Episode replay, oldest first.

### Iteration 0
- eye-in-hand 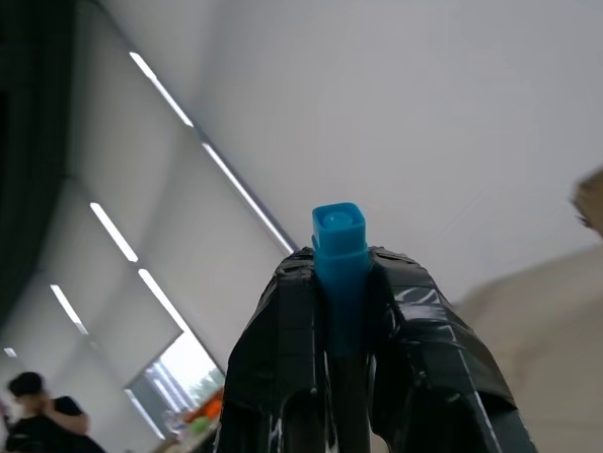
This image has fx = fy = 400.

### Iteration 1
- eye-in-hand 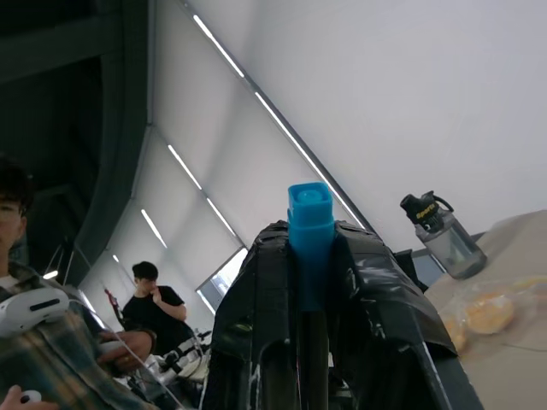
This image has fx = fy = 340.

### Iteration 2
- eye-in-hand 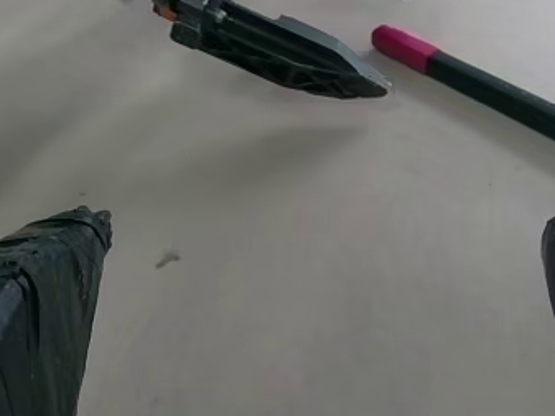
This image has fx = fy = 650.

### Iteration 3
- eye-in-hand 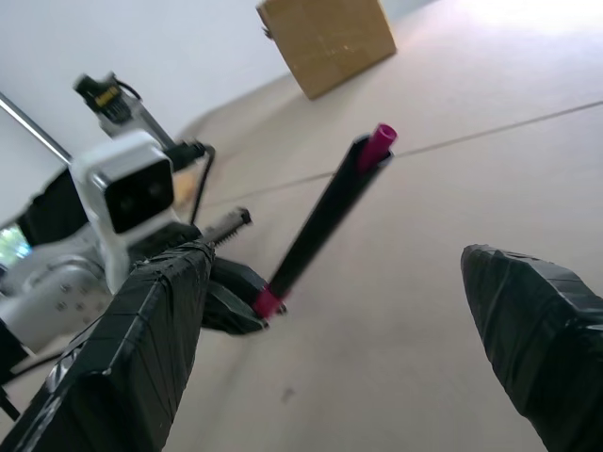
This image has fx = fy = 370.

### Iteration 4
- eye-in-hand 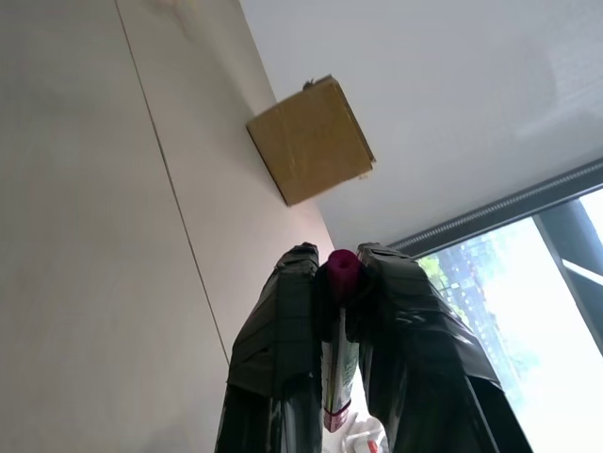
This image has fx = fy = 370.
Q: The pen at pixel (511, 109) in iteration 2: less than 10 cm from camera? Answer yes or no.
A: No.
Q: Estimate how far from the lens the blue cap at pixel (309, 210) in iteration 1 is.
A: 7.7 cm.
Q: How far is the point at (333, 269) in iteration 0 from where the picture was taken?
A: 8.0 cm.
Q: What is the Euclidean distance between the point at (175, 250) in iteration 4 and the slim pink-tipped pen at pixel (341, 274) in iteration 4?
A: 24.2 cm.
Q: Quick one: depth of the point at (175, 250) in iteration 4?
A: 29.5 cm.
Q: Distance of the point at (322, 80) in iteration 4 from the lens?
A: 48.4 cm.
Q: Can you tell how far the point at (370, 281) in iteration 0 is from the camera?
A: 8.2 cm.
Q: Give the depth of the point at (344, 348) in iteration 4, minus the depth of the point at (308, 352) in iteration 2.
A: -10.6 cm.
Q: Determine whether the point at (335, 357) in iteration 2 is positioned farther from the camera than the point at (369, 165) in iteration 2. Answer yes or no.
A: No.
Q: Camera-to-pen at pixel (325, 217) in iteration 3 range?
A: 13.3 cm.
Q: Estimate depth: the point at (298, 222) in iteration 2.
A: 22.7 cm.
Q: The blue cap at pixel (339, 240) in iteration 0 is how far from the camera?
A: 7.8 cm.
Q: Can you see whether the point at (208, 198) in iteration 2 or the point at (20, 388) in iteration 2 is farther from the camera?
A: The point at (208, 198) in iteration 2.
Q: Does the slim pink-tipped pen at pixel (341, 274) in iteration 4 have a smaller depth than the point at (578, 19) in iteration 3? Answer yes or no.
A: Yes.
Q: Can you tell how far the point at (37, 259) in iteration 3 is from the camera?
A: 24.8 cm.
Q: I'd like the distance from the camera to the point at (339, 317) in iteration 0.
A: 8.4 cm.
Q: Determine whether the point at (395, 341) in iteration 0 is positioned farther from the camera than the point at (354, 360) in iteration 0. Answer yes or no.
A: No.
